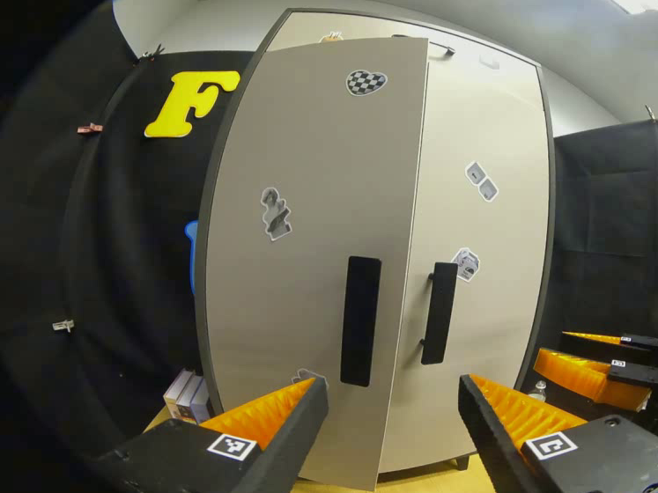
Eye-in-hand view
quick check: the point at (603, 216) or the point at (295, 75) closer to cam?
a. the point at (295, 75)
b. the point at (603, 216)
a.
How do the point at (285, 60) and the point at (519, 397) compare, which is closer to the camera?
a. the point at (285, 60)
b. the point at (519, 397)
b.
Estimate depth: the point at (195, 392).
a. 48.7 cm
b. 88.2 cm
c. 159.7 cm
a.
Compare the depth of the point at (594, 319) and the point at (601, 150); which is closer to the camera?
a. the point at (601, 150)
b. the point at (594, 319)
a.
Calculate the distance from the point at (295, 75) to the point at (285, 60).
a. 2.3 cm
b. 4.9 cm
b.
